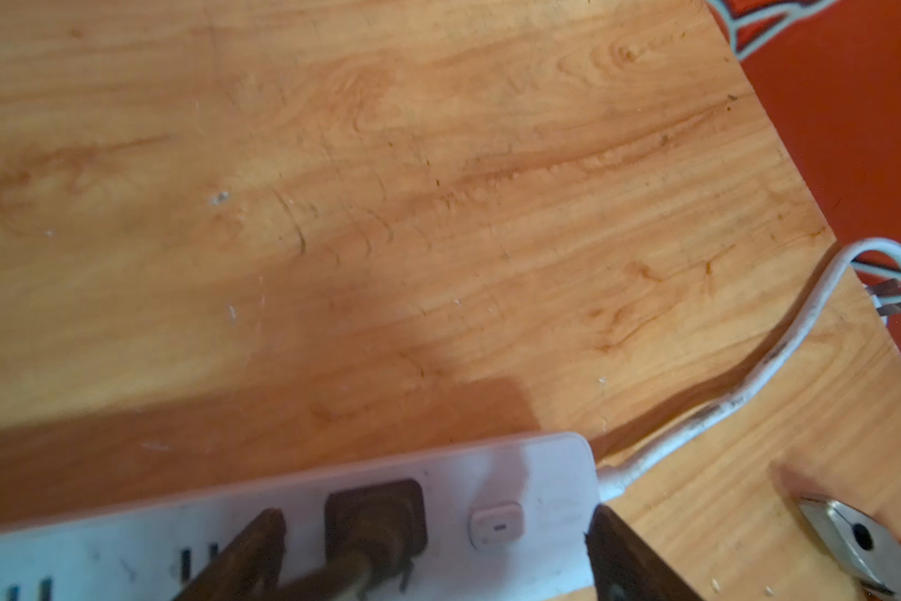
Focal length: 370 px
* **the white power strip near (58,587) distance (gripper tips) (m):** 0.091
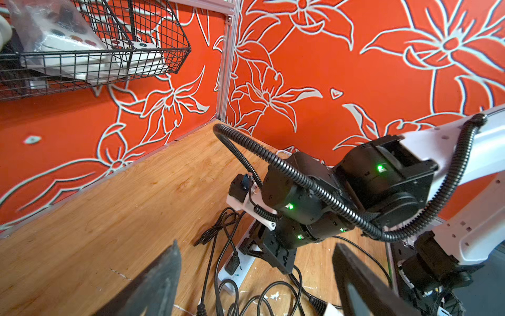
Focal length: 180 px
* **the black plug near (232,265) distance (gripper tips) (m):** 0.289
